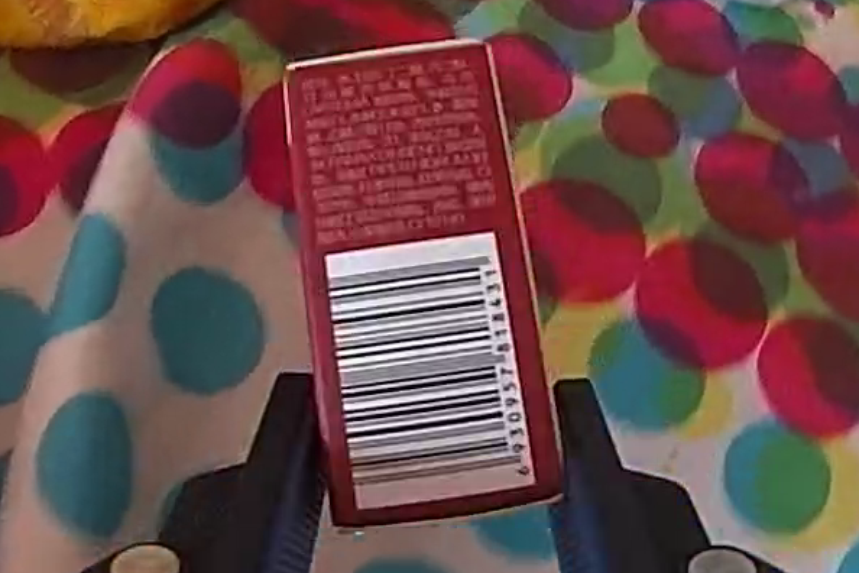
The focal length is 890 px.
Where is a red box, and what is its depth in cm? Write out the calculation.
Position in the image: (421, 285)
Endpoints: (387, 48), (450, 517)
Span in pixels = sqrt((450 - 387)^2 + (517 - 48)^2) = 473 px
Actual span: about 6.1 cm
Depth = focal length * actual span / span in pixels = 890 * 6.1 / 473 = 11.5 cm
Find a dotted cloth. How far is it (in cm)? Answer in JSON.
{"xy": [736, 206], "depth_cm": 19.0}
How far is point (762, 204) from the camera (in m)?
0.191
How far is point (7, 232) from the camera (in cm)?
16.5
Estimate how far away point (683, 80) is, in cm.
20.6
